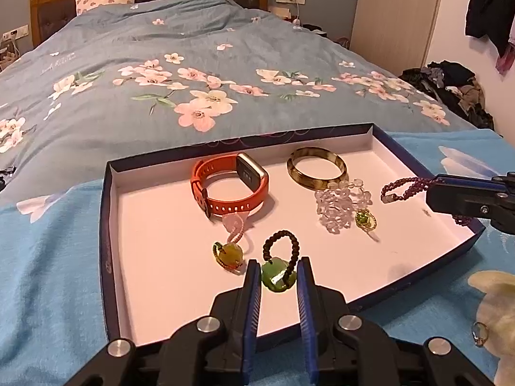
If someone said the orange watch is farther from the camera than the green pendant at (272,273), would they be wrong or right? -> Right
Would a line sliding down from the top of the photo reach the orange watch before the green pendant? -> Yes
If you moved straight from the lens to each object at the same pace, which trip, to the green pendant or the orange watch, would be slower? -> The orange watch
